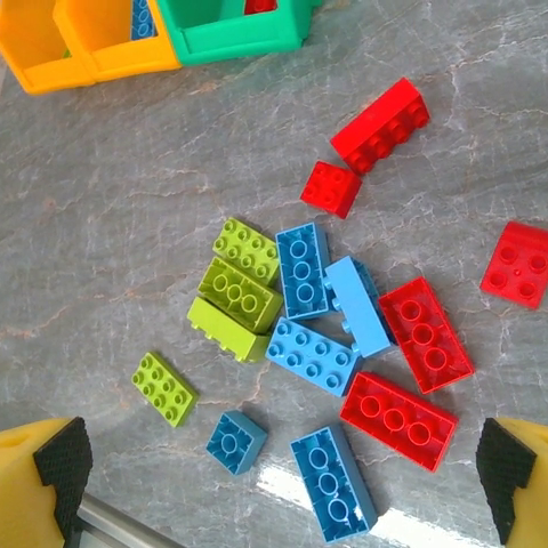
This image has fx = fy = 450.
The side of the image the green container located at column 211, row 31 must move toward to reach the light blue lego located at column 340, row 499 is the right.
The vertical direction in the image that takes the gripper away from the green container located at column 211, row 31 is down.
